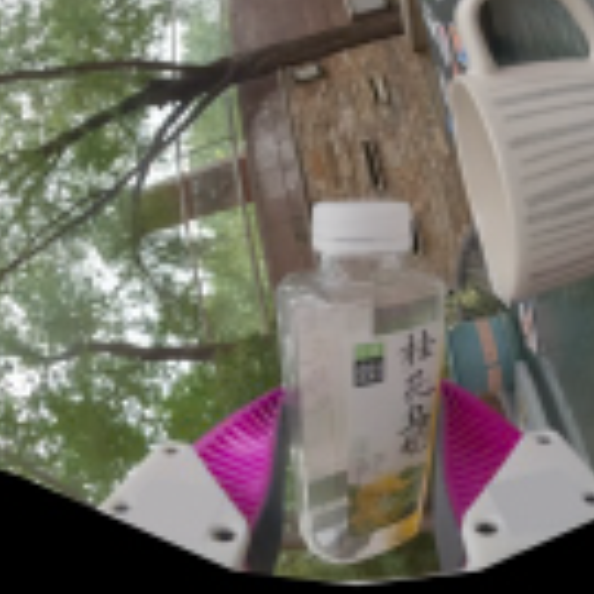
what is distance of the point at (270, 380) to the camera About 2.98 m
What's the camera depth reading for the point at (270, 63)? About 3.46 m
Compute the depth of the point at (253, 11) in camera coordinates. About 3.56 m
